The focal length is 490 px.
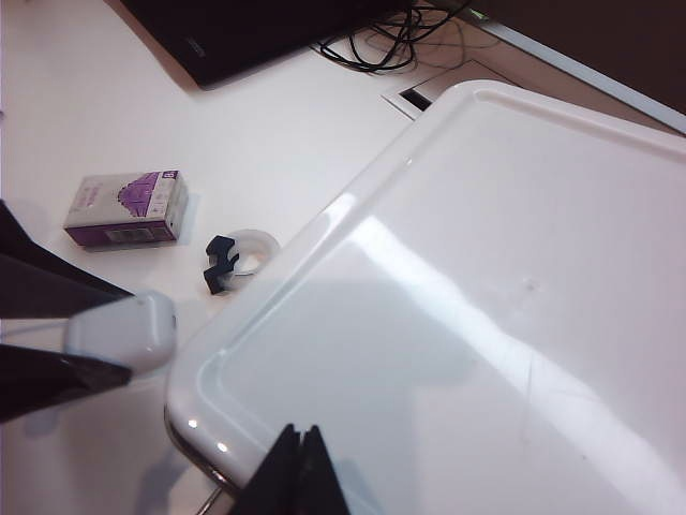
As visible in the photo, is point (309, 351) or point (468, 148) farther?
point (468, 148)

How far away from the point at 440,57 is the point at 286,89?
0.527ft

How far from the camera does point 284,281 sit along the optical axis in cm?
13.8

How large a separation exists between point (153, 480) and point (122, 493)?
1.7cm

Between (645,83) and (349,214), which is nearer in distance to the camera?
(349,214)

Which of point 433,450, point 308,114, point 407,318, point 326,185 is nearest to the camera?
point 433,450

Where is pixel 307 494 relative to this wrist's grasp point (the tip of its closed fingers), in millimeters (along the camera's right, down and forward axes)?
(2, 1, -17)

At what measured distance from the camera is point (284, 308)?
0.439 ft

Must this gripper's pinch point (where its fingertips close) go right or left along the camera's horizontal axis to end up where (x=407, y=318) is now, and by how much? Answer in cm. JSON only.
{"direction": "right", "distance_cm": 2.4}

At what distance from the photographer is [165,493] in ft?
0.842

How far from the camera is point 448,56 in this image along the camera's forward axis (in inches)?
19.72

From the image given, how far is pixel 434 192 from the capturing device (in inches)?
6.21

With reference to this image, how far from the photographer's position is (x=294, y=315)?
0.432 ft

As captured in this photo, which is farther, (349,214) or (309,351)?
(349,214)

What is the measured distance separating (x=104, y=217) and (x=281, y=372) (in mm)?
284

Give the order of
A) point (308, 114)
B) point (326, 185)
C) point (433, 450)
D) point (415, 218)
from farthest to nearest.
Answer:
point (308, 114), point (326, 185), point (415, 218), point (433, 450)

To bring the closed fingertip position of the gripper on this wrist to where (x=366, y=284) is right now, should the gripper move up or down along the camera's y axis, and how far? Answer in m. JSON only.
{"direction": "up", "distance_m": 0.029}

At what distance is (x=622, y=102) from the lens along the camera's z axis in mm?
431

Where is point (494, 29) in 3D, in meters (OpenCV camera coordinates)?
(0.155, -0.242, 0.523)

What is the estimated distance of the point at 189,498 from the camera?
0.254 meters

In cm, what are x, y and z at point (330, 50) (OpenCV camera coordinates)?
(-2.0, -21.9, 52.4)

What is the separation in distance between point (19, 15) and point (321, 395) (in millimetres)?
783

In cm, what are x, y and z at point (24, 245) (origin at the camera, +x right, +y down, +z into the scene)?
(-15.3, -0.5, 23.0)

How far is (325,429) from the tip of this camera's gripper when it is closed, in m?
0.016

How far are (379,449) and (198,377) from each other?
5.1 cm

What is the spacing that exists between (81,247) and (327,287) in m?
0.308

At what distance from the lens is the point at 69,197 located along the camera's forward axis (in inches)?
16.15
